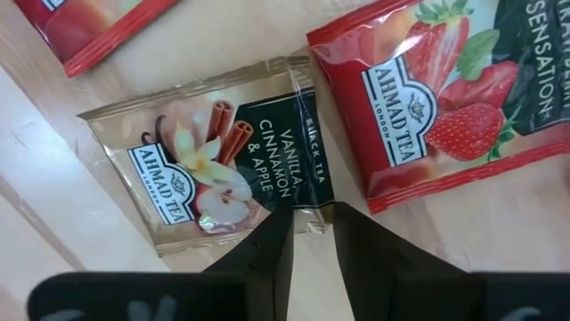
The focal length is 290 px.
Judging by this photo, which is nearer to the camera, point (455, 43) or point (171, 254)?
point (455, 43)

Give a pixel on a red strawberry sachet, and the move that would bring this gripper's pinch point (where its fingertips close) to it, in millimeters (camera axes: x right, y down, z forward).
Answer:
(445, 99), offset (37, -37, -23)

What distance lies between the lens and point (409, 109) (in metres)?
0.088

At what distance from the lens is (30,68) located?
0.100 meters

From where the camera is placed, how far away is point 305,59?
0.089m

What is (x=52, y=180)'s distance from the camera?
11.7 cm

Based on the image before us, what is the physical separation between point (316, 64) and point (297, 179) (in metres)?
0.039

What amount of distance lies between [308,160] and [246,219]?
0.034 m

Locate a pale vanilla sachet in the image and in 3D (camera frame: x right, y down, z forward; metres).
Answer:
(223, 169), at (-0.022, 0.003, 0.103)

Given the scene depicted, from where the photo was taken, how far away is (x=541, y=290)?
0.118ft

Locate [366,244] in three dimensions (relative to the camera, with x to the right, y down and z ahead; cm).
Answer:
(2.0, 2.1, 7.3)

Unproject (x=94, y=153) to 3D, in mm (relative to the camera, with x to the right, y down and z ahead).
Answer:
(-73, -3, 110)

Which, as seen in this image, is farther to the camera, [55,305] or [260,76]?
[260,76]

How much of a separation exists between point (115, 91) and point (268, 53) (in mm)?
55

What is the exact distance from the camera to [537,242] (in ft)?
0.348

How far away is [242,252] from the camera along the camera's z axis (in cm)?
6.7

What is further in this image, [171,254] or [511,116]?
[171,254]

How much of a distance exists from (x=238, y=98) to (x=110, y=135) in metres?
0.051

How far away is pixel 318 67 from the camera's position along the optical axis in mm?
90
